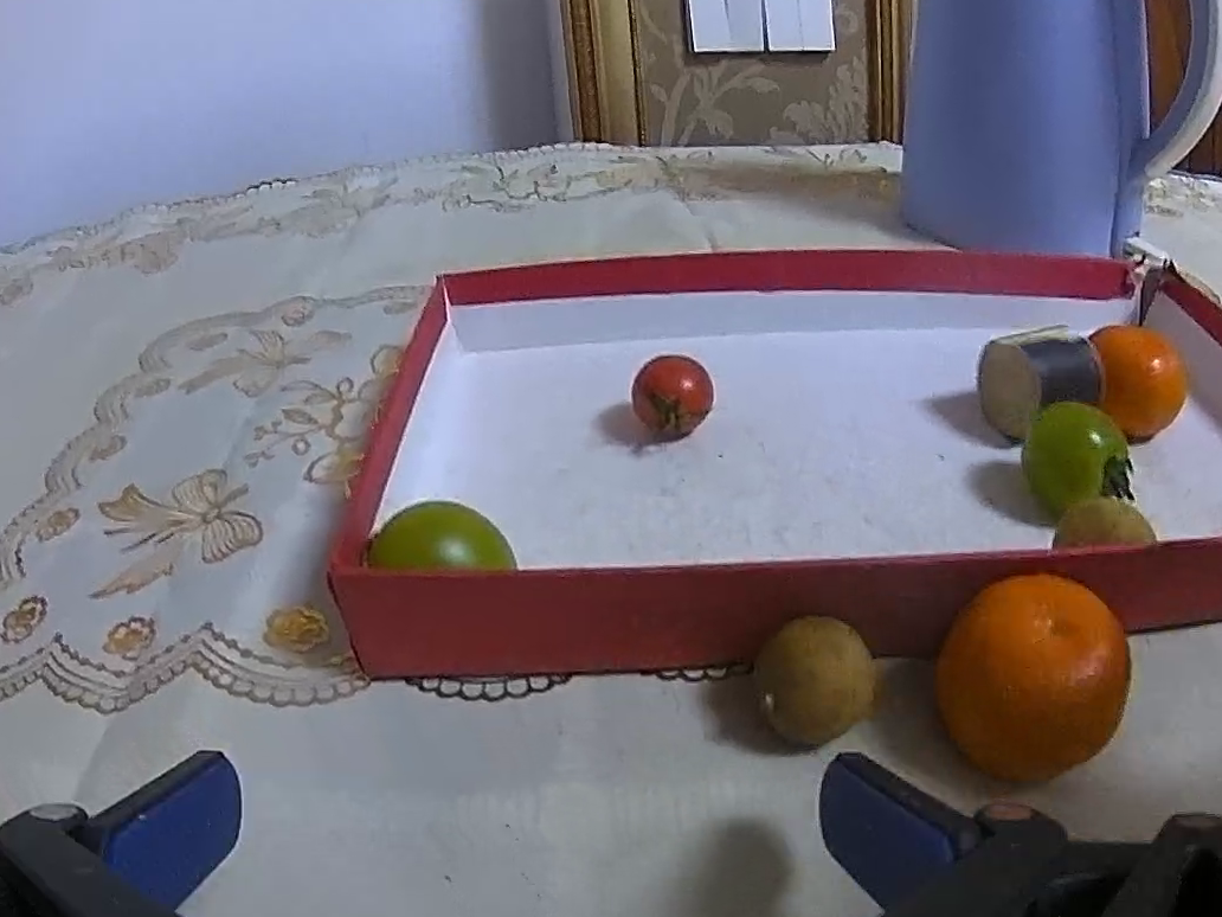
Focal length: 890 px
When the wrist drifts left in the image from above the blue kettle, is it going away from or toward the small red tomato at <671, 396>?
Toward.

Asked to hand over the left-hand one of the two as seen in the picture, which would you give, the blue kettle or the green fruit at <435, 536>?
The green fruit.

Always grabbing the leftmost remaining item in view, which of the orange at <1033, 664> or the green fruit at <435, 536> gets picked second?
The orange.

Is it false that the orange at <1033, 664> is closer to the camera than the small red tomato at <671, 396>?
No.

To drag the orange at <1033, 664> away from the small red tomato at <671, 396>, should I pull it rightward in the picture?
Yes.

